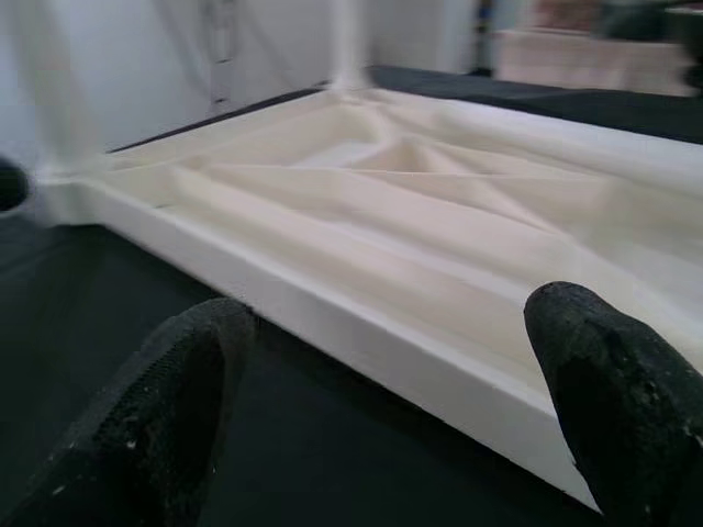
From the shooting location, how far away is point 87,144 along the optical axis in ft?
1.063

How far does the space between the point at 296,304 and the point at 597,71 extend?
127.3 centimetres

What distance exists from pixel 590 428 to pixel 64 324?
26.2 cm

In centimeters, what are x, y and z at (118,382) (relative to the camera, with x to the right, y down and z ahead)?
(-3.4, 1.9, 6.7)

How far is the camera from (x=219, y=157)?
1.219ft

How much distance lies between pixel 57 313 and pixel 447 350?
0.723ft

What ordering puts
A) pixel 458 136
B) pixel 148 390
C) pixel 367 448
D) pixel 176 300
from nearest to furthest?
1. pixel 148 390
2. pixel 367 448
3. pixel 176 300
4. pixel 458 136

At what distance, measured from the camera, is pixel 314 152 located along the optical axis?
446 millimetres

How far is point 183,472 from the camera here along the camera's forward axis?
0.225 ft

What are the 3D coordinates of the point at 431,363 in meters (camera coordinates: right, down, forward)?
(0.032, 0.040, 0.168)

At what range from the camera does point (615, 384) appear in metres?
0.068

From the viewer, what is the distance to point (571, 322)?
8.1cm

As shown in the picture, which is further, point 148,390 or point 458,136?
point 458,136

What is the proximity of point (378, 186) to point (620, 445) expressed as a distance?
0.818 feet

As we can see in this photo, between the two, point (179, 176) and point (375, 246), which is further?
point (179, 176)

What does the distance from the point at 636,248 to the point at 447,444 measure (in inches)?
7.14

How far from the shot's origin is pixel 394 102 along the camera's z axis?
480 millimetres

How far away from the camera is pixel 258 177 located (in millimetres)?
337

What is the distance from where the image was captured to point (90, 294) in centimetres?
26.9

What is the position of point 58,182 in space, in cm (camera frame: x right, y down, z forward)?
(-20.7, -5.3, 32.3)

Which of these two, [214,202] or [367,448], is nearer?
[367,448]

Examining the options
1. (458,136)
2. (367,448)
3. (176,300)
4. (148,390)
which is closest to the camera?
(148,390)

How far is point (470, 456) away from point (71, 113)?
32.9cm
